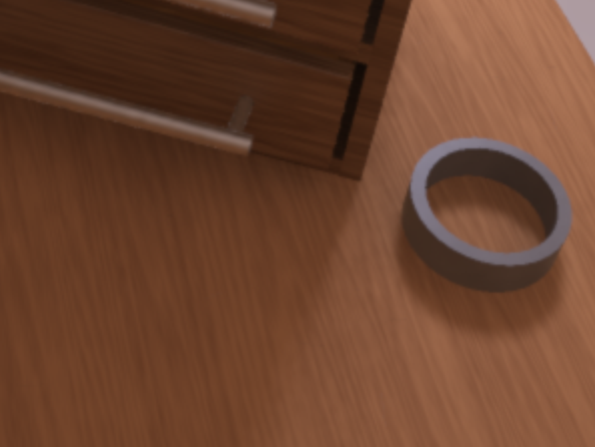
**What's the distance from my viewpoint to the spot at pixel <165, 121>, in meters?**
0.571 meters.

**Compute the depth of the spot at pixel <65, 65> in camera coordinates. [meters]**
0.605 meters.

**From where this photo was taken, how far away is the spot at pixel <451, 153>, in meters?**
0.629 meters.

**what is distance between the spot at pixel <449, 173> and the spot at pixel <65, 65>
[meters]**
0.215 meters.

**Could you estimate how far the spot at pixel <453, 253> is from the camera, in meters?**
0.585 meters.

